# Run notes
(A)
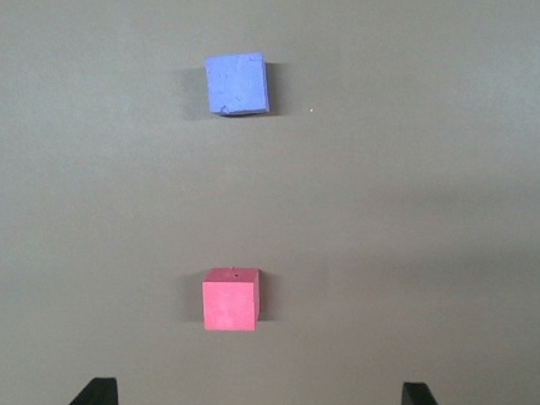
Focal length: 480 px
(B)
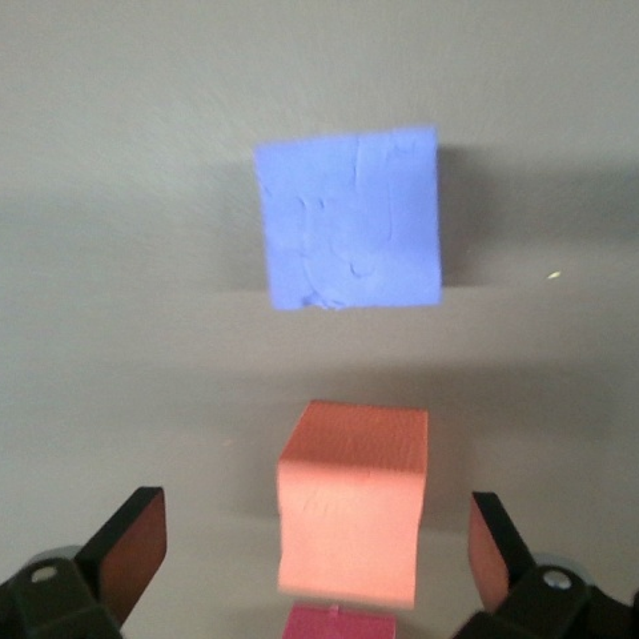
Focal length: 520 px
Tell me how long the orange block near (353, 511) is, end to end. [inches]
3.4 inches
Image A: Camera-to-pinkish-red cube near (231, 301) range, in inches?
22.0 inches
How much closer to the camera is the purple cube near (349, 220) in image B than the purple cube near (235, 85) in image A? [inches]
13.2 inches
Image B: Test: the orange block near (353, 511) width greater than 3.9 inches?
no
